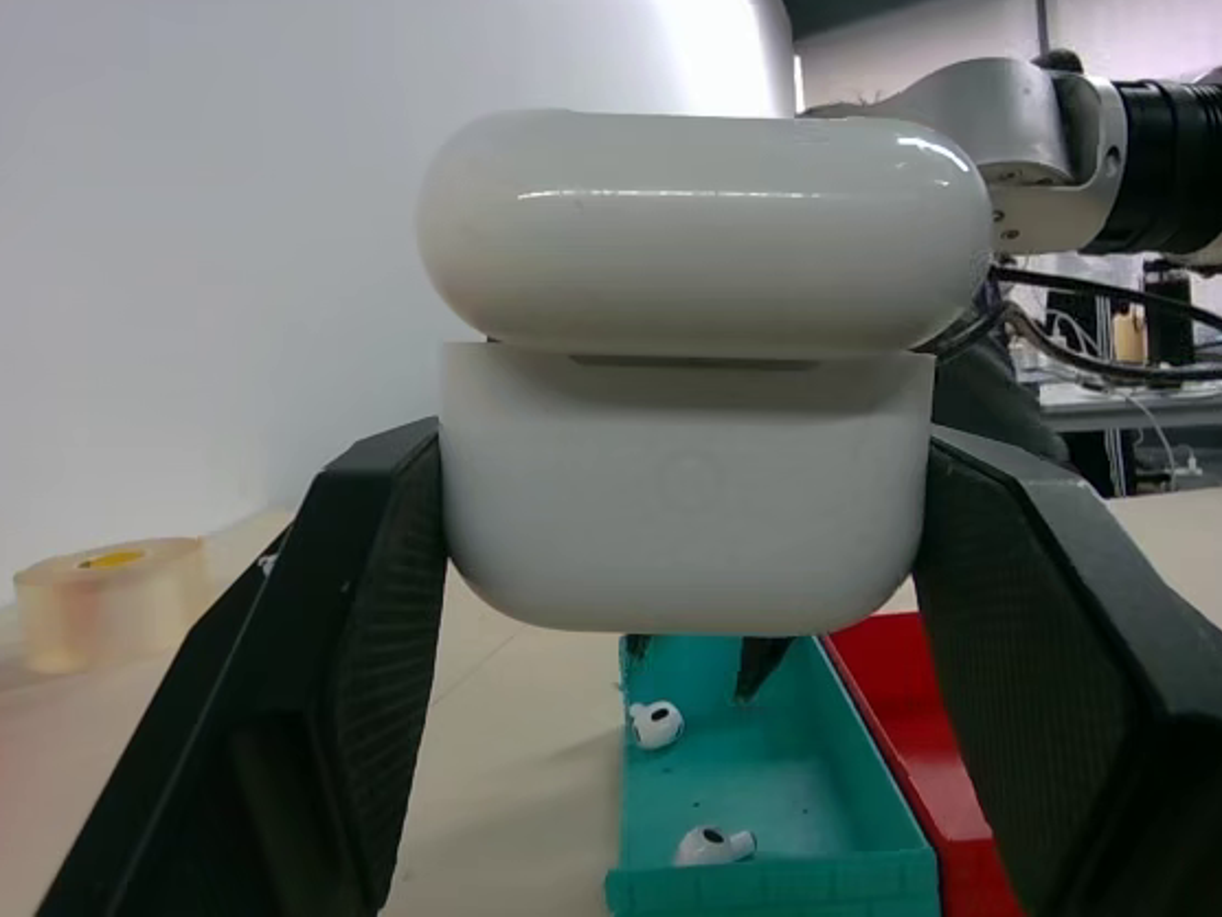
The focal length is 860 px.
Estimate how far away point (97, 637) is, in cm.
51.7
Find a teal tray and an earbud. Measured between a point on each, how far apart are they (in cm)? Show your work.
Teal tray: at (786, 768), depth ~ 31.6 cm
Earbud: at (703, 845), depth ~ 25.5 cm
Difference in the image plane ~ 3.7 cm
Depth difference = 31.6 - 25.5 = 6.1 cm
Total distance = sqrt(difference in the image plane**2 + depth difference**2) = sqrt(3.7**2 + 6.1**2) = 7.1 cm
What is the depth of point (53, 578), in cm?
52.9
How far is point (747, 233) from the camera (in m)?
0.072
